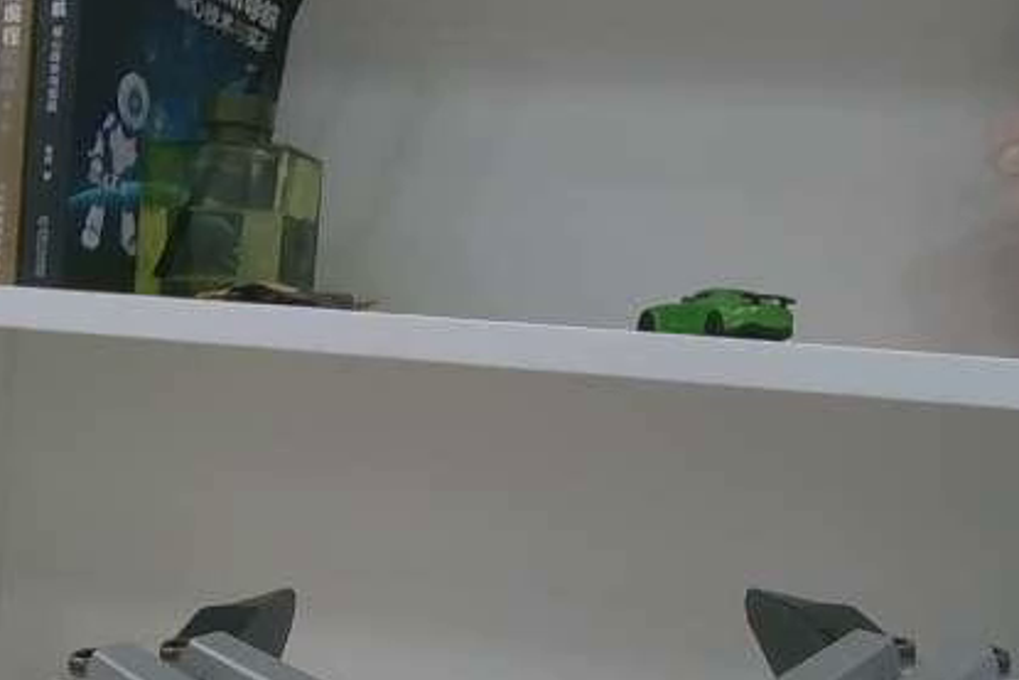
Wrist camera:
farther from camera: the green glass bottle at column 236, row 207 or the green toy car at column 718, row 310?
green glass bottle
